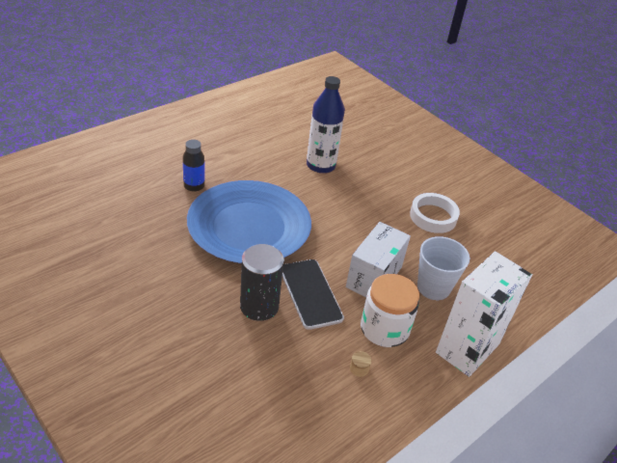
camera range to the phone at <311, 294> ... 1.1 metres
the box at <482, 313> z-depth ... 1.0 metres
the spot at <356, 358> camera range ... 1.0 metres
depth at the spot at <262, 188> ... 1.3 metres
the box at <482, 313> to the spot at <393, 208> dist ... 0.4 metres
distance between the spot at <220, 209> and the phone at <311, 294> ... 0.3 metres
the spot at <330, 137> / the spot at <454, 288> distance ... 0.4 metres
